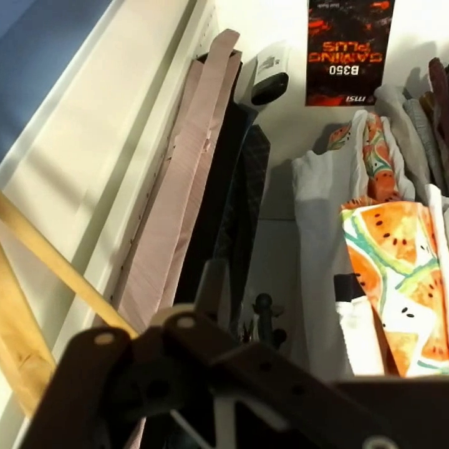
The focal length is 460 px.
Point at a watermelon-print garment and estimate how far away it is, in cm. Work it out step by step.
Position in the image: (390, 239)
Edges: (367, 296), (442, 284)
Size in the image = √((442 − 367)² + (296 − 284)²) = 76 px
Actual size ≈ 7.0 cm
Depth = focal length × actual size / size in the image = 460 × 7.0 / 76 = 42.4 cm
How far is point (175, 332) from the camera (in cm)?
11.1
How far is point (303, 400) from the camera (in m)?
0.08
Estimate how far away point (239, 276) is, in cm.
70.4
